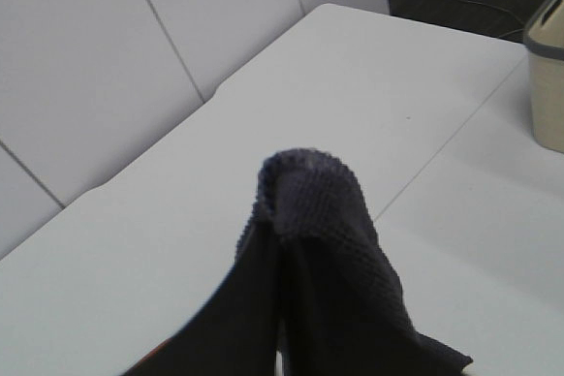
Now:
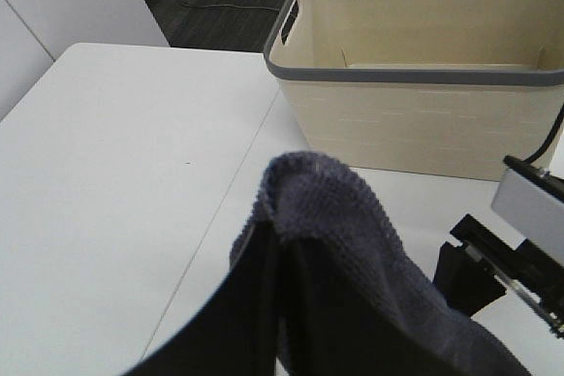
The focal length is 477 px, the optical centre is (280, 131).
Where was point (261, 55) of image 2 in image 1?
[496, 39]
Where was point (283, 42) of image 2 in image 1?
[542, 25]
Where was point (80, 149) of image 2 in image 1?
[319, 87]
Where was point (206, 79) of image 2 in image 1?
[439, 52]
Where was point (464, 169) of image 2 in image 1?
out of view
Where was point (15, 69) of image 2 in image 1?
[277, 15]
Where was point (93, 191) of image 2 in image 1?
[326, 120]
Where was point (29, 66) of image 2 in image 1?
[287, 15]
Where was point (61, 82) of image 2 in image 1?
[310, 33]
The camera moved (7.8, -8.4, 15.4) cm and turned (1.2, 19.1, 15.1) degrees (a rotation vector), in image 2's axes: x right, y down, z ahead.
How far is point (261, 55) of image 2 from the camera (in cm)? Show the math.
Same point in image 1: (496, 39)
Lens distortion: small
With the camera's turn undone = (496, 39) rotated by (-1.2, -19.1, -15.1) degrees = (298, 27)
Shift in x = 298 − 261 = 37 px
Pixels from centre = 298 − 280 = 18 px
Depth = (focal length × move right − pixels from centre × move ahead) / shift = (477 × 7.8 − 18 × 15.4) / 37 = (3720.6 − 277.2) / 37 = 3443.4 / 37 = 93.1 cm
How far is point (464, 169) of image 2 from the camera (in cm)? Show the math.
Same point in image 1: out of view, so can't triangulate
Depth ≈ 62.2 cm
